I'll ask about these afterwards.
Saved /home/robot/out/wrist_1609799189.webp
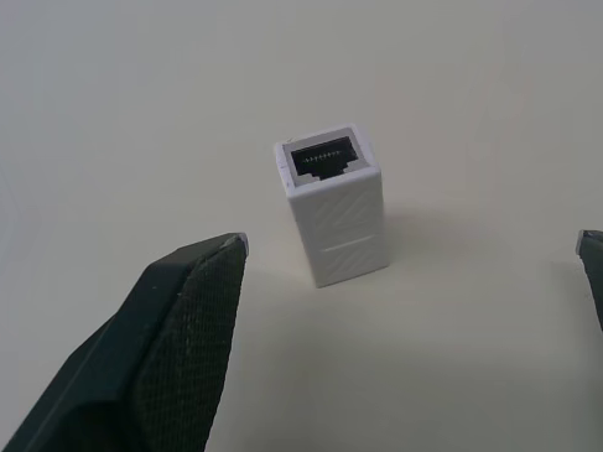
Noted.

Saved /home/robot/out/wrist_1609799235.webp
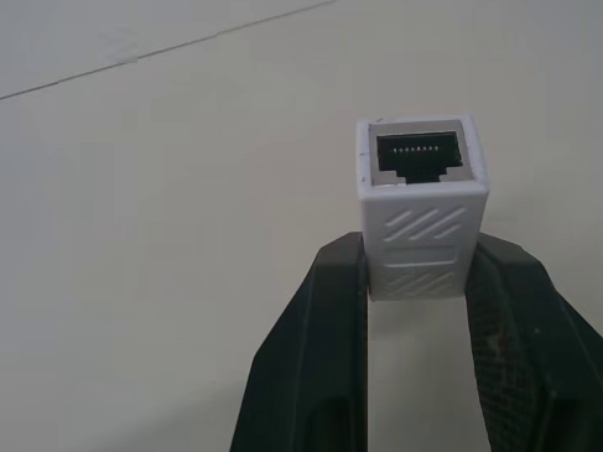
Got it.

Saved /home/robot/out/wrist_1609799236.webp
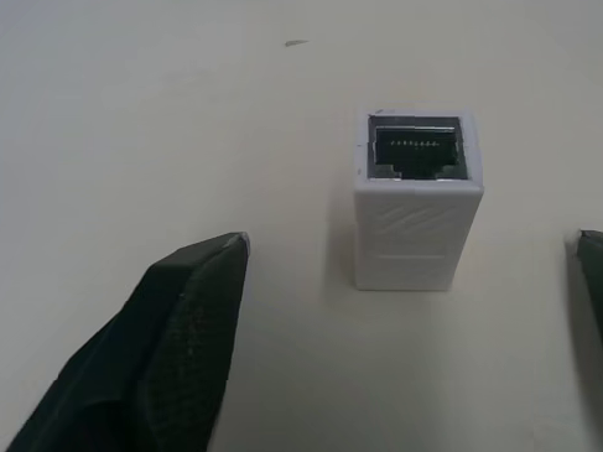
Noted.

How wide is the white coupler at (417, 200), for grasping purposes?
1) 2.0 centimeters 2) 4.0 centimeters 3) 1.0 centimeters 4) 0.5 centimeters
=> 1
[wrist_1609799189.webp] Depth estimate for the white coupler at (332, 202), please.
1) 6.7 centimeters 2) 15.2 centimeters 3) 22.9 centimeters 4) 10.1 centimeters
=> 4
